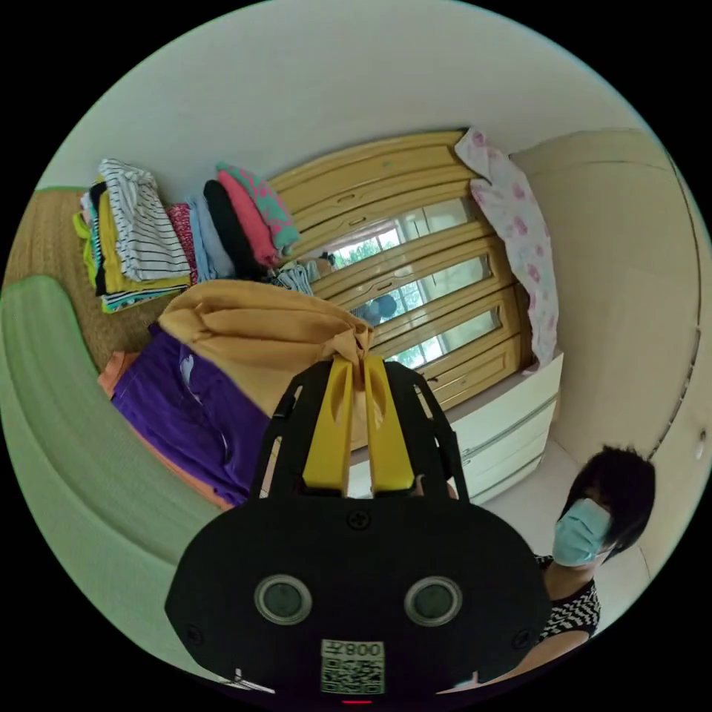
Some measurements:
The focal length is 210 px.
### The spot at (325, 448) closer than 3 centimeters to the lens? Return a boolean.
False

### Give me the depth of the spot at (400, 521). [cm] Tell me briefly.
Close to 4.5 centimeters.

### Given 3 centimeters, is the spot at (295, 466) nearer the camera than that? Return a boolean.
False

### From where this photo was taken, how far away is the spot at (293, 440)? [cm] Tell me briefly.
About 7.3 centimeters.

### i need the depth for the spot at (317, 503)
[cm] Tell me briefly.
I'd estimate 5.0 centimeters.

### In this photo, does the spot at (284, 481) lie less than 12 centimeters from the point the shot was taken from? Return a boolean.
True

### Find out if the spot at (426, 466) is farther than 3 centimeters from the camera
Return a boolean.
True

